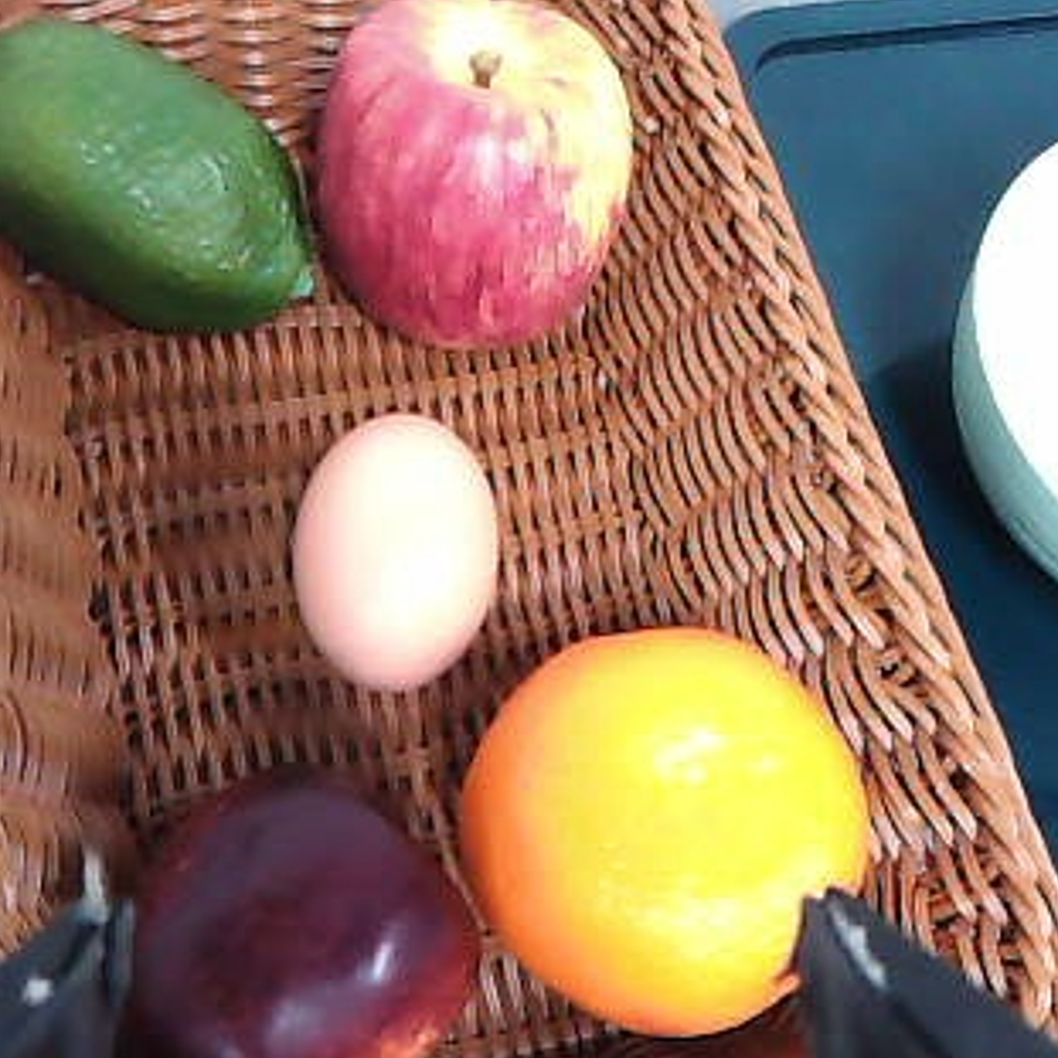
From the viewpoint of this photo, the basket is 35.0 cm away.
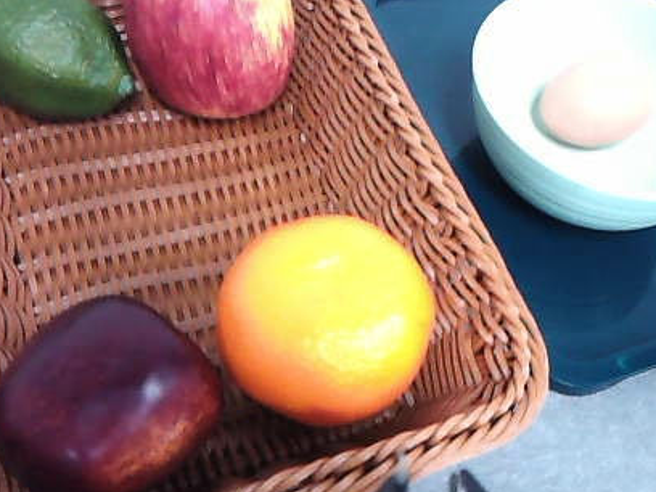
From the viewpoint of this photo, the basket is 30.4 cm away.
